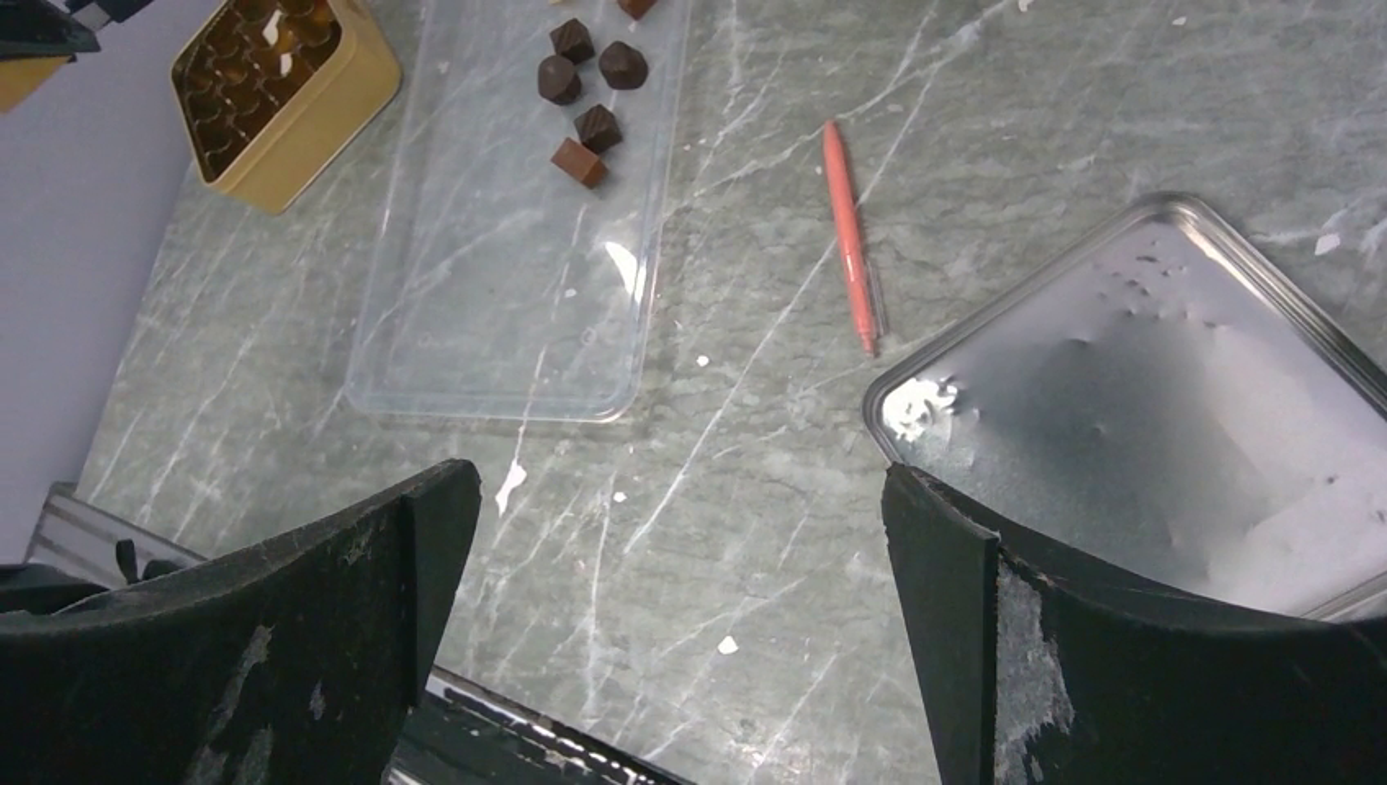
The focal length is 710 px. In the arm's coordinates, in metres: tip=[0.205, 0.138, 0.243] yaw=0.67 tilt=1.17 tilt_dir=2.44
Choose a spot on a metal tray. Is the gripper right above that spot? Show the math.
Metal tray: pixel (1149, 404)
Going straight down, the gripper lands at: (896, 532)
Gap right in the picture ~ 0.117 m
Gap up in the picture ~ 0.054 m
Picture right, in the arm's axes = (cos(yaw), sin(yaw)) = (cos(0.67), sin(0.67)) = (0.784, 0.621)
Picture up, in the arm's axes = (-sin(yaw), cos(yaw)) = (-0.621, 0.784)
Move = gap right * picture right + gap up * picture up = 0.117 * (0.784, 0.621) + 0.054 * (-0.621, 0.784) = (0.058, 0.115) m
Target = tip + move = (0.205, 0.138) + (0.058, 0.115) = (0.263, 0.253) m
Distance to move = sqrt(0.058**2 + 0.115**2) = 0.129 m
Lined up (within 0.02 m)? 0.129 >= 0.02, so no
